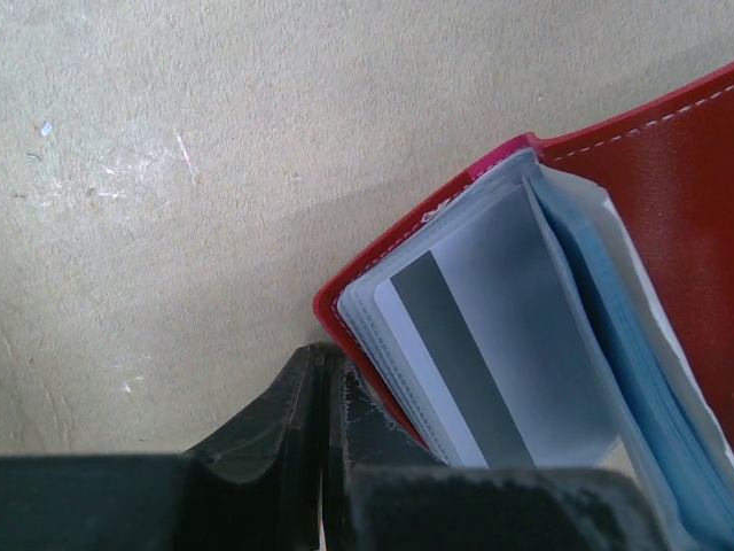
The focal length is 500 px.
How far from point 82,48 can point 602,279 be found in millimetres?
130

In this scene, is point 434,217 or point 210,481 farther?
point 434,217

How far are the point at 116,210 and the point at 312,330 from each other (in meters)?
0.064

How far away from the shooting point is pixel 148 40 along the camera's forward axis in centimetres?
12.0

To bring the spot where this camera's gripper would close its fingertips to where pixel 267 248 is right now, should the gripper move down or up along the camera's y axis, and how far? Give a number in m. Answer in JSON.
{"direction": "up", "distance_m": 0.033}

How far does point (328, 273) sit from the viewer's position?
0.144 m

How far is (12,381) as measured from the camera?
0.141 metres

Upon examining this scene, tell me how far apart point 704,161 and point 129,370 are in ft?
0.509

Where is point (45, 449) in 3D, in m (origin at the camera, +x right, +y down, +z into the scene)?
(-0.099, 0.054, 0.148)

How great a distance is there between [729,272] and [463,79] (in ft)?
0.259

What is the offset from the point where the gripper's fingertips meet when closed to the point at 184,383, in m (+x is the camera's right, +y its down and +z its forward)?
(-0.044, 0.008, 0.000)

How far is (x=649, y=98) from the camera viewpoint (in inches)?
5.59

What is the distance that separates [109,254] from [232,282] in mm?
34

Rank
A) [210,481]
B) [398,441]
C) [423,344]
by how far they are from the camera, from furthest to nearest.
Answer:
[423,344]
[398,441]
[210,481]

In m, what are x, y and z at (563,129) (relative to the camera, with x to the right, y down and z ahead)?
(0.055, -0.041, 0.141)

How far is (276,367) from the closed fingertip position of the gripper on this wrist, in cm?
1.7

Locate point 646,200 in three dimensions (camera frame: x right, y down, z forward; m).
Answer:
(0.059, -0.016, 0.106)

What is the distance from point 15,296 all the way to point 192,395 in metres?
0.056

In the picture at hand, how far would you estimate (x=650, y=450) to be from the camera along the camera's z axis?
0.096 metres

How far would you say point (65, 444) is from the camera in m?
0.149

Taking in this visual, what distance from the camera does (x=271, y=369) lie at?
151 millimetres

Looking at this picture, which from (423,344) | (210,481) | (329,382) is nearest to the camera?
(210,481)

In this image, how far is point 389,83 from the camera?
0.430 ft

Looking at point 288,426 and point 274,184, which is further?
point 274,184

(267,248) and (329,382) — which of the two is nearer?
(329,382)

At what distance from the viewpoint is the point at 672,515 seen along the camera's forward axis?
9.8cm

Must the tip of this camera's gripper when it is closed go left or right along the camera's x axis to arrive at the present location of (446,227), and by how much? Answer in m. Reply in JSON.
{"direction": "right", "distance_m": 0.032}
